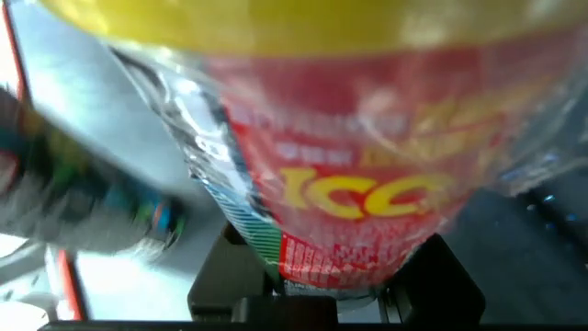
Question: What's the distance to the spot at pixel (547, 214) from the camera position in cm? Just the number.
Answer: 21.4

Question: Checking: how far is the spot at pixel (45, 94) from my camera right now in cm? Just the number.
Answer: 34.3

Question: The spot at pixel (194, 266) and the spot at pixel (547, 214): distance in cm? Just the number.
Answer: 26.8

Question: How far is the spot at pixel (62, 265) from me, looking through this camera in cm? Just the number.
Answer: 25.4

